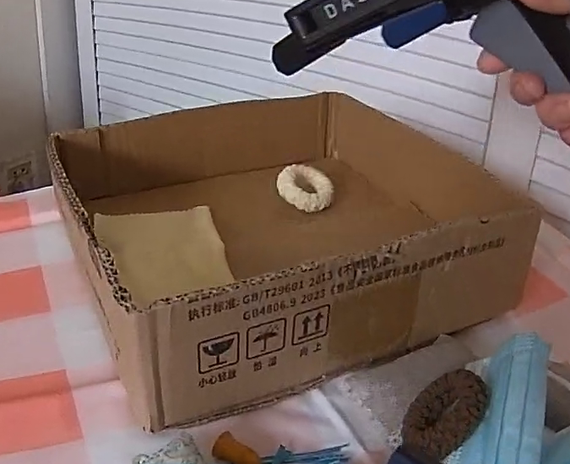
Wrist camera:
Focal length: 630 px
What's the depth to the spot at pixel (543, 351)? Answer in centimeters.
About 27.4 centimeters.
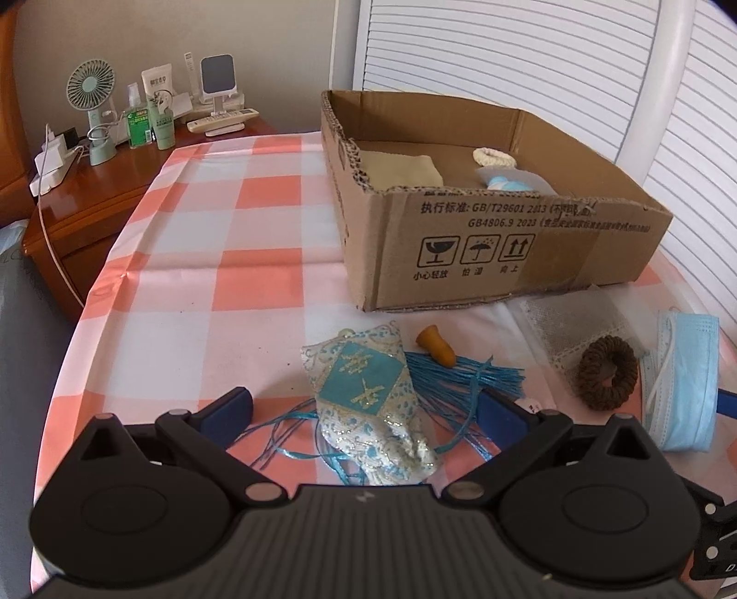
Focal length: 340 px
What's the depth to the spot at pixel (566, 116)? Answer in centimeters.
About 42.0 centimeters.
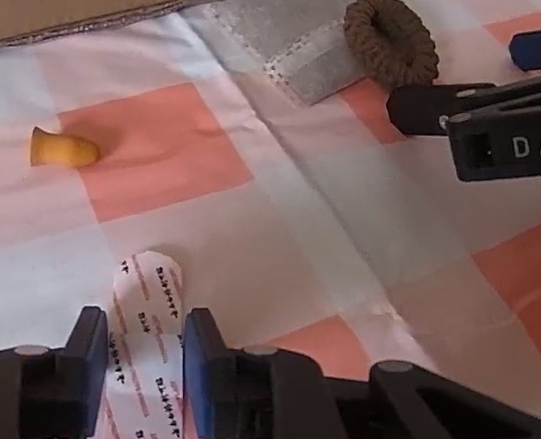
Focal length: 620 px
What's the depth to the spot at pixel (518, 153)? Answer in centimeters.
About 16.5 centimeters.
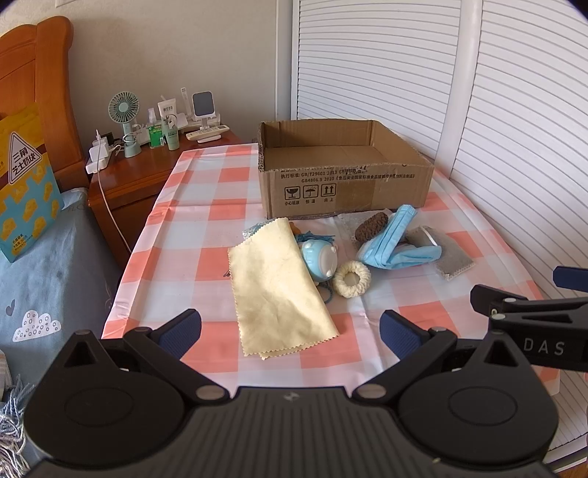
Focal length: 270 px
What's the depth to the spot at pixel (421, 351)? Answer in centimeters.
About 7.6 centimeters.
